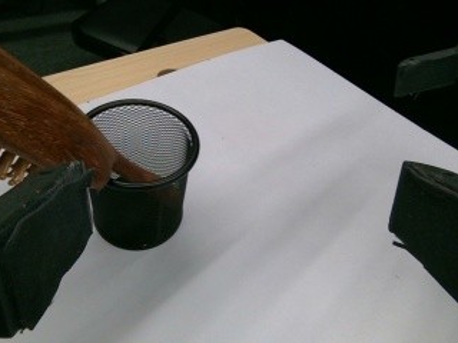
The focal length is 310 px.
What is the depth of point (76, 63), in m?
1.45
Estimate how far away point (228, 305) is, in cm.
25.8
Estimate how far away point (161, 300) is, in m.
0.25
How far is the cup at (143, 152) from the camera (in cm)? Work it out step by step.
True size ≈ 12.8 cm
Edges: (141, 98), (148, 248)
Size in the image = sqrt((148 - 141)^2 + (248 - 98)^2) = 150 px
Distance from the camera = focal length * true size / size in the image = 310 * 12.8 / 150 = 26.5 cm
